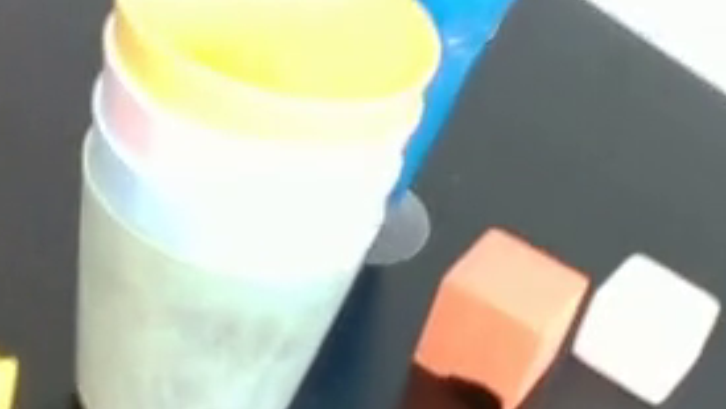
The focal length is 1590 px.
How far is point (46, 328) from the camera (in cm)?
43.4
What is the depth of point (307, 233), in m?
0.36
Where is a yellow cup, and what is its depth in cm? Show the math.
Location: (260, 30)
Edges: (117, 18), (438, 47)
Apparent span = sqrt((438 - 117)^2 + (47 - 18)^2) = 322 px
True span ≈ 7.4 cm
Depth = focal length * true span / apparent span = 1590 * 7.4 / 322 = 36.5 cm
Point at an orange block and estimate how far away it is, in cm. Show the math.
Location: (508, 302)
Edges: (464, 379), (537, 250)
Apparent span = sqrt((537 - 464)^2 + (379 - 250)^2) = 148 px
True span ≈ 4.5 cm
Depth = focal length * true span / apparent span = 1590 * 4.5 / 148 = 48.3 cm
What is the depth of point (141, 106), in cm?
34.6
